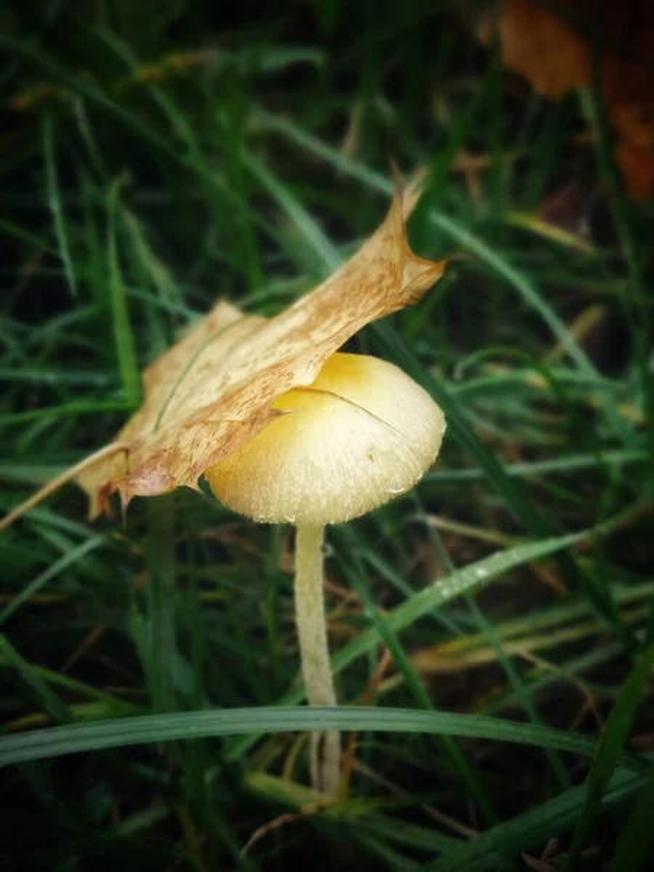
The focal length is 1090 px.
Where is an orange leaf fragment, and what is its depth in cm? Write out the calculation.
Location: (250, 368)
Opposite edges: (87, 493), (407, 249)
Apparent span = sqrt((407 - 87)^2 + (493 - 249)^2) = 402 px
Physical span ≈ 5.6 cm
Depth = focal length * physical span / apparent span = 1090 * 5.6 / 402 = 15.2 cm
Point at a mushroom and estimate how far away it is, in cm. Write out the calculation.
Location: (332, 484)
Opposite edges: (314, 785), (353, 358)
Apparent span = sqrt((353 - 314)^2 + (785 - 358)^2) = 429 px
Physical span ≈ 5.7 cm
Depth = focal length * physical span / apparent span = 1090 * 5.7 / 429 = 14.5 cm
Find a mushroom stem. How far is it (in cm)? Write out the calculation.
Location: (316, 650)
Opposite edges: (304, 525), (330, 795)
Apparent span = sqrt((330 - 304)^2 + (795 - 525)^2) = 271 px
Physical span ≈ 4.1 cm
Depth = focal length * physical span / apparent span = 1090 * 4.1 / 271 = 16.5 cm
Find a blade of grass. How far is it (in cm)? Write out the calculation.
Location: (426, 608)
Opposite edges: (228, 753), (589, 532)
Apparent span = sqrt((589 - 228)^2 + (753 - 532)^2) = 423 px
Physical span ≈ 6.9 cm
Depth = focal length * physical span / apparent span = 1090 * 6.9 / 423 = 17.8 cm
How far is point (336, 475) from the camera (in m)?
0.142
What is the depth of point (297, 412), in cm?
14.6
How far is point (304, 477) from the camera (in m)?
0.142
